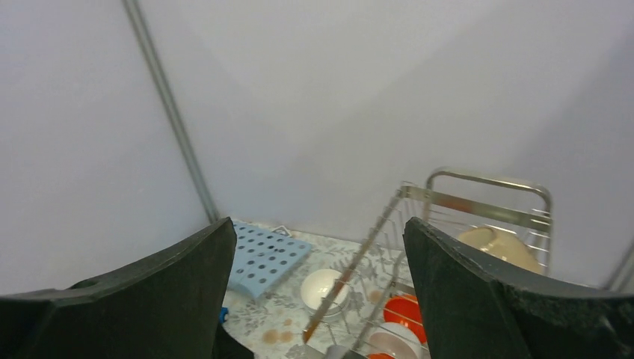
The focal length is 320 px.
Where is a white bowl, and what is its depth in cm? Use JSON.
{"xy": [392, 340], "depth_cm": 62.5}
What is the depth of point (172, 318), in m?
0.087
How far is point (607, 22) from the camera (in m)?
0.527
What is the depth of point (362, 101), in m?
0.753
